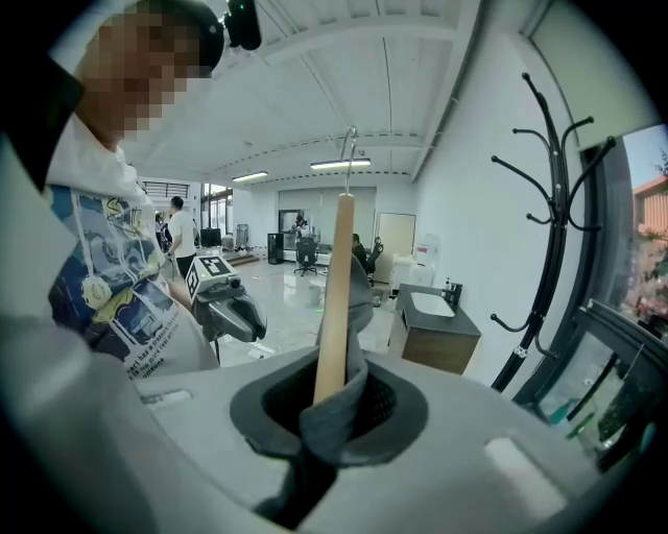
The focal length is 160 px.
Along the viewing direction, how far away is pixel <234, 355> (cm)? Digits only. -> 133.2
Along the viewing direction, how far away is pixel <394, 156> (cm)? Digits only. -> 280.7
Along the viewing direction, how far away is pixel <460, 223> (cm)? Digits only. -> 124.5
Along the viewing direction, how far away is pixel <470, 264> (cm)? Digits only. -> 102.0
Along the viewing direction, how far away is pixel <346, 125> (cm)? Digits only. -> 196.9
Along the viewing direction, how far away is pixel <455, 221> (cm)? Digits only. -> 136.3
